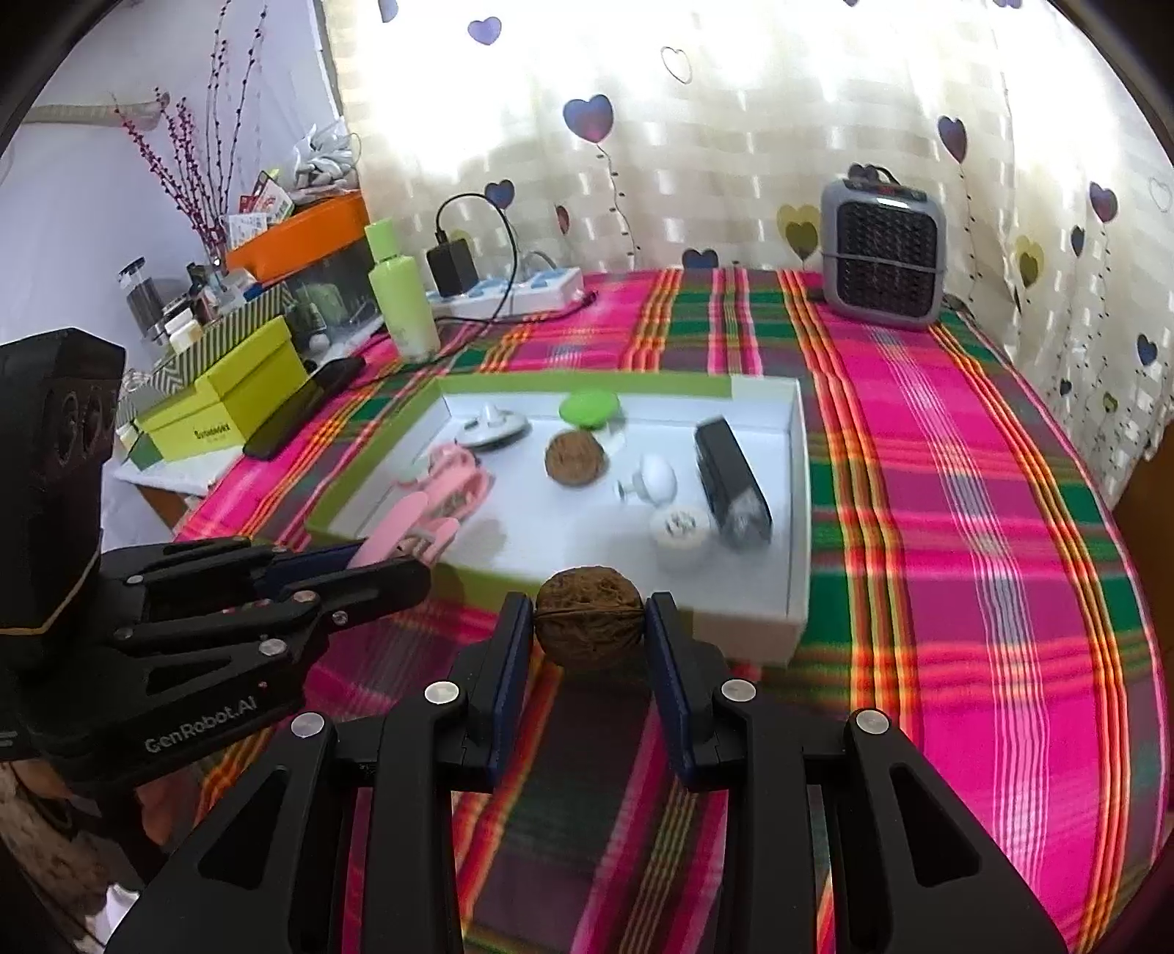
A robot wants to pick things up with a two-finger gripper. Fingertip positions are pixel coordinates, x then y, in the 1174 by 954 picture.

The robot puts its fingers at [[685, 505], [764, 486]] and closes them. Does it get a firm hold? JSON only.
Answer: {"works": true}

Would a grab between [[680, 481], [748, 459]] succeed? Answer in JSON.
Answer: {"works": true}

